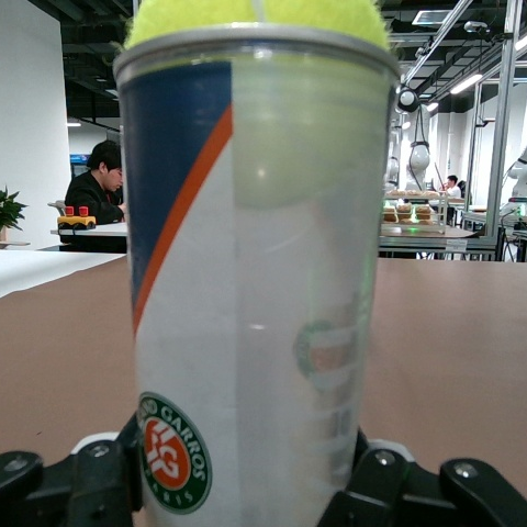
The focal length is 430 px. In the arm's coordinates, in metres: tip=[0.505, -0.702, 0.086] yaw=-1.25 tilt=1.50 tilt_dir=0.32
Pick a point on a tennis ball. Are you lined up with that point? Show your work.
Tennis ball: at (357, 19)
Where the gripper would land if lowered vertically: below the picture
Gap right in the picture ≈ 0.026 m
Gap up in the picture ≈ -0.064 m, ignoring height (the point only appears above the landing spot because of the viewpoint)
Picture right, in the arm's axes = (cos(yaw), sin(yaw)) = (cos(-1.25), sin(-1.25)) = (0.315, -0.949)
Picture up, in the arm's axes = (-sin(yaw), cos(yaw)) = (0.949, 0.315)
Move = gap right × picture right + gap up × picture up = 0.026 × (0.315, -0.949) + (-0.064) × (0.949, 0.315) = (-0.053, -0.045) m
Goal = tip + move = (0.505, -0.702) + (-0.053, -0.045) = (0.452, -0.747) m
Length of the move = √((-0.053)² + (-0.045)²) = 0.070 m
Lined up (within 0.02 m)? 0.070 ≥ 0.02, so no
